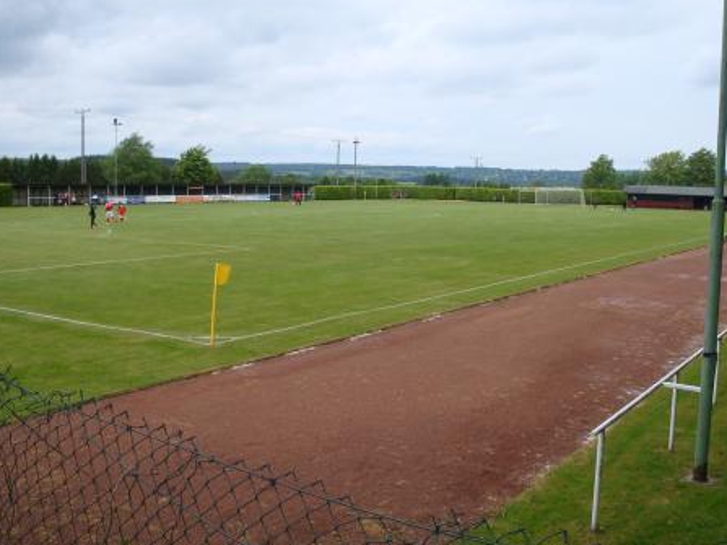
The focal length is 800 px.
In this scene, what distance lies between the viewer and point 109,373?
13.8 metres

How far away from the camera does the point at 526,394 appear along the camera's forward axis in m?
12.7

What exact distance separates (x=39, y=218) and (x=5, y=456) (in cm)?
5032

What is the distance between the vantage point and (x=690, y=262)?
33.5 m

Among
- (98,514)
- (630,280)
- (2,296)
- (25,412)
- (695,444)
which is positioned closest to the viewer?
(98,514)

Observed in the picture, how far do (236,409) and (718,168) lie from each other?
23.8 ft

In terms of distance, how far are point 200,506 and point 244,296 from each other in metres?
14.0

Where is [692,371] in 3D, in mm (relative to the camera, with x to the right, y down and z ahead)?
(5914, 1787, 14227)

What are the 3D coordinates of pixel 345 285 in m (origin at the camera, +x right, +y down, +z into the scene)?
(-0.54, 0.40, 24.48)

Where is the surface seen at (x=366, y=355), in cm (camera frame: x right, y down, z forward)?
(6, 158, 1522)

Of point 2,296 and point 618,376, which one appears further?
point 2,296

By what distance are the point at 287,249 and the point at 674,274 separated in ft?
52.8

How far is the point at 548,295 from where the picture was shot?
76.1ft

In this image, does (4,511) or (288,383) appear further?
(288,383)

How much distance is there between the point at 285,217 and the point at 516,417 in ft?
165

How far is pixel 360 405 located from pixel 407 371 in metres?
2.24

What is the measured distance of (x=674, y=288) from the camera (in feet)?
82.9

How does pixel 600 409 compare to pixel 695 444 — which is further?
pixel 600 409

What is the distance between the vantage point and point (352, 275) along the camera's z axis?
87.8ft

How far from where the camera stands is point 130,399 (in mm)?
12237

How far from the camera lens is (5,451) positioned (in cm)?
981

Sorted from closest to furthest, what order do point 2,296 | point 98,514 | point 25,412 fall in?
point 98,514 → point 25,412 → point 2,296

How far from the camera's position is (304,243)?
3856 centimetres
